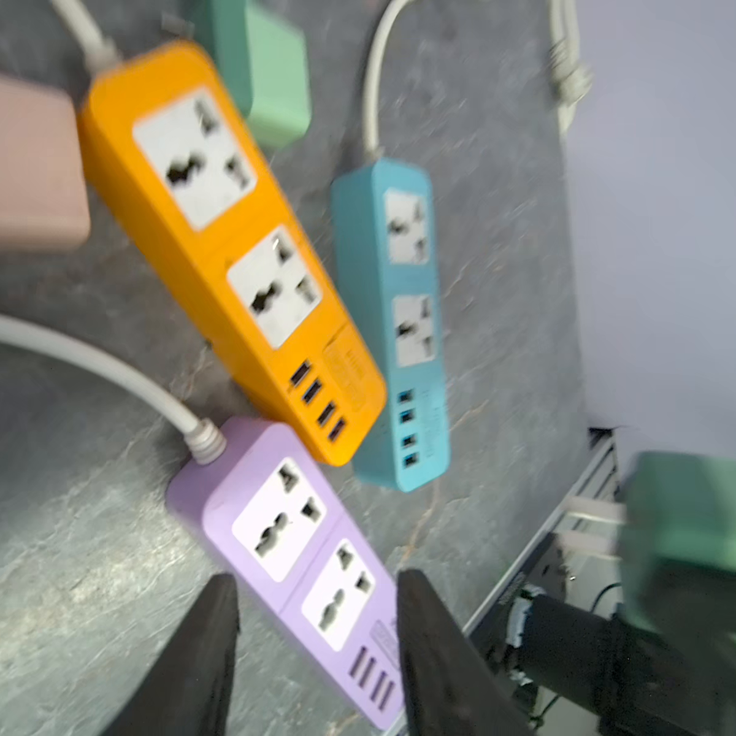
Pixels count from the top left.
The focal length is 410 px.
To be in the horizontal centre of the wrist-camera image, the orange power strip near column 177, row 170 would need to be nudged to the right.
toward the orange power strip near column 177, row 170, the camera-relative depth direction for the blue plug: closer
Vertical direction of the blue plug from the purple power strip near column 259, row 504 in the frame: up
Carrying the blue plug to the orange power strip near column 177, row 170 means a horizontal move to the left in the frame.
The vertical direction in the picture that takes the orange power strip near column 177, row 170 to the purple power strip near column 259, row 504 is down.
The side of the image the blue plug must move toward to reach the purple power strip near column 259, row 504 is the left.
